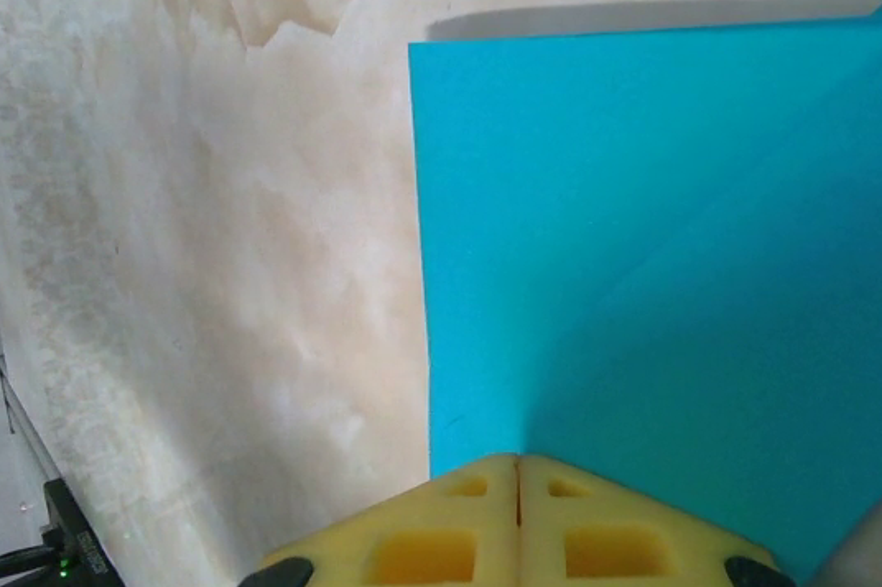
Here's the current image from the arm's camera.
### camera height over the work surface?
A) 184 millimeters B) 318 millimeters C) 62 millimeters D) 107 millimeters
C) 62 millimeters

